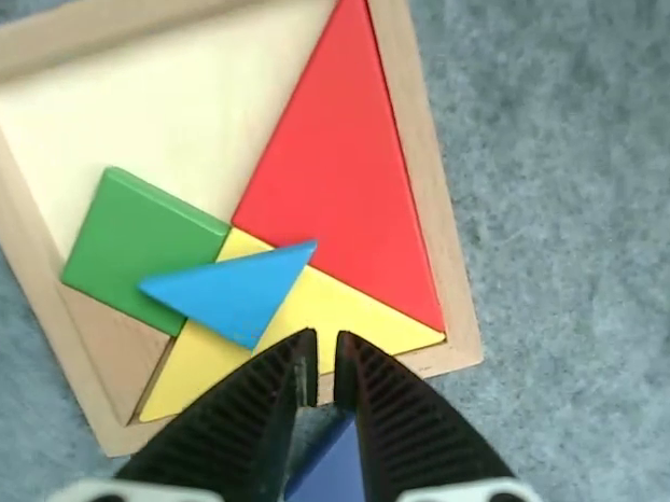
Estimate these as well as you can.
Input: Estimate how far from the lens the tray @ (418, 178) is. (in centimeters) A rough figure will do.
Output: 13 cm
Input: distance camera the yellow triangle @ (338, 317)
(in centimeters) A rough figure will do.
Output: 14 cm
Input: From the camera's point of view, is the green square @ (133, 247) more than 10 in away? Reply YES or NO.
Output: NO
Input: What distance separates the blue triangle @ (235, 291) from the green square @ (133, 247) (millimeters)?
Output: 30 mm
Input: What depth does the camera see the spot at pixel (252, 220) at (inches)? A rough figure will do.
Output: 5 in
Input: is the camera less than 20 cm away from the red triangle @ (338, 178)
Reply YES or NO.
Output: YES
